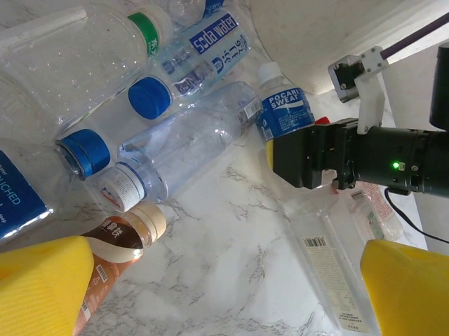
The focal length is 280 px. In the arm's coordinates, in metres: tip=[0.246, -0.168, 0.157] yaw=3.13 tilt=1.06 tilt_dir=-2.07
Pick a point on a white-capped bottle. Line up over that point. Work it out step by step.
White-capped bottle: pixel (69, 59)
Where the gripper would land: (120, 259)
Error right in the picture ≈ -0.055 m
Error up in the picture ≈ 0.115 m
Picture right, in the arm's axes = (cos(yaw), sin(yaw)) = (cos(3.13), sin(3.13)) = (-1.000, 0.012)
Picture up, in the arm's axes = (-sin(yaw), cos(yaw)) = (-0.012, -1.000)
Move = error right × picture right + error up × picture up = -0.055 × (-1.000, 0.012) + 0.115 × (-0.012, -1.000) = (0.054, -0.116) m
New position = tip + move = (0.246, -0.168) + (0.054, -0.116) = (0.300, -0.284) m
Length of the move = √(0.054² + (-0.116)²) = 0.128 m
Lined up already (within 0.02 m)? 0.128 ≥ 0.02, so no
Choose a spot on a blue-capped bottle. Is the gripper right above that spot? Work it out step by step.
Blue-capped bottle: pixel (187, 66)
Where the gripper would land: (120, 259)
Error right in the picture ≈ 0.032 m
Error up in the picture ≈ 0.161 m
Picture right, in the arm's axes = (cos(yaw), sin(yaw)) = (cos(3.13), sin(3.13)) = (-1.000, 0.012)
Picture up, in the arm's axes = (-sin(yaw), cos(yaw)) = (-0.012, -1.000)
Move = error right × picture right + error up × picture up = 0.032 × (-1.000, 0.012) + 0.161 × (-0.012, -1.000) = (-0.034, -0.161) m
New position = tip + move = (0.246, -0.168) + (-0.034, -0.161) = (0.212, -0.329) m
Length of the move = √((-0.034)² + (-0.161)²) = 0.165 m
Lined up (within 0.02 m)? 0.165 ≥ 0.02, so no
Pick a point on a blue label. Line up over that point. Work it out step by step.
Blue label: pixel (285, 113)
Where the gripper would land: (120, 259)
Error right in the picture ≈ 0.154 m
Error up in the picture ≈ 0.158 m
Picture right, in the arm's axes = (cos(yaw), sin(yaw)) = (cos(3.13), sin(3.13)) = (-1.000, 0.012)
Picture up, in the arm's axes = (-sin(yaw), cos(yaw)) = (-0.012, -1.000)
Move = error right × picture right + error up × picture up = 0.154 × (-1.000, 0.012) + 0.158 × (-0.012, -1.000) = (-0.156, -0.156) m
New position = tip + move = (0.246, -0.168) + (-0.156, -0.156) = (0.090, -0.324) m
Length of the move = √((-0.156)² + (-0.156)²) = 0.221 m
Lined up already (within 0.02 m)? 0.221 ≥ 0.02, so no
